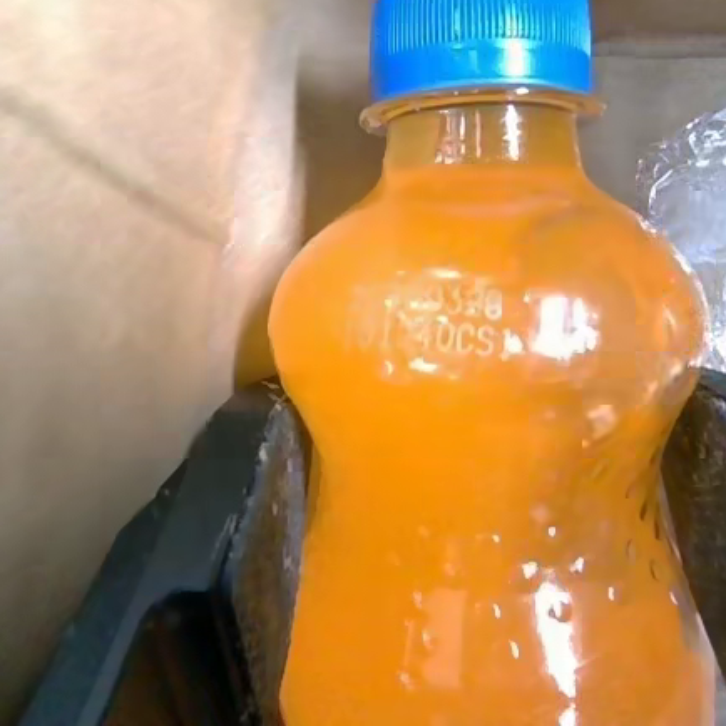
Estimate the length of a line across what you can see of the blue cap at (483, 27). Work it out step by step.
True size ≈ 2.8 cm
Edges: (371, 32), (590, 23)
Size in pixels = sqrt((590 - 371)^2 + (32 - 23)^2) = 219 px
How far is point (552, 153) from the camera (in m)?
0.082
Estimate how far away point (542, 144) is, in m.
0.081
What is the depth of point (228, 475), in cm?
7.0
